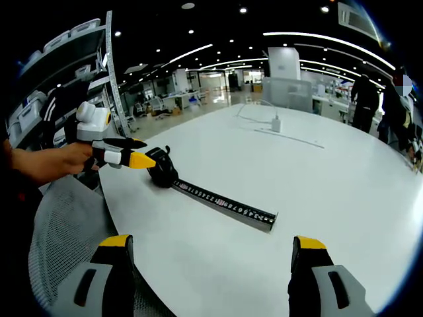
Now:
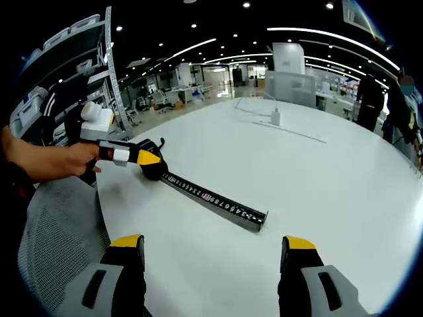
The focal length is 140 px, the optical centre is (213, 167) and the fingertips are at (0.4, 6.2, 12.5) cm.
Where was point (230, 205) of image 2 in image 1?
[243, 208]
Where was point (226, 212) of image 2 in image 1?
[239, 215]
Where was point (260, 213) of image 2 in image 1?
[270, 214]
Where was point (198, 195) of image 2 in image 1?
[212, 201]
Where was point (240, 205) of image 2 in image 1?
[253, 208]
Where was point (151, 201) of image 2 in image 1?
[163, 208]
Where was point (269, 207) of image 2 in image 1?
[277, 209]
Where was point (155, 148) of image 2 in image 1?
[166, 157]
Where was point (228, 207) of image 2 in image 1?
[241, 211]
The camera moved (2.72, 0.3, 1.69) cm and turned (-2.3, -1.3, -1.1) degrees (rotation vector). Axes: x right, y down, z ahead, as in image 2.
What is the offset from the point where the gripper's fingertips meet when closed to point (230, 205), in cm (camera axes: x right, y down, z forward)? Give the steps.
Same point in image 1: (243, 208)
Lens distortion: too large to triangulate
Depth by eye ≈ 21.0 cm
Right of the camera = (x - centre x) × depth / focal length = (230 - 213) × 21.0 / 140 = 2.5 cm
Down from the camera = (y - centre y) × depth / focal length = (205 - 167) × 21.0 / 140 = 5.7 cm
From the fingertips = (right, down, depth) - fingertips = (2.5, 5.7, 21.0) - (0.4, 6.2, 12.5) = (2.1, -0.5, 8.5) cm
If I closed now, would that point be between the fingertips? no
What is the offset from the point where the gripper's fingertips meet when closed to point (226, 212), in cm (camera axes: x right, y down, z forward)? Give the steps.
Same point in image 1: (239, 215)
Lens distortion: too large to triangulate
Depth by eye ≈ 20.6 cm
Right of the camera ≈ 1.9 cm
Down from the camera ≈ 6.8 cm
From the fingertips = (right, down, depth) - fingertips = (1.9, 6.8, 20.6) - (0.4, 6.2, 12.5) = (1.5, 0.6, 8.1) cm
If I closed now, would that point be between the fingertips? no
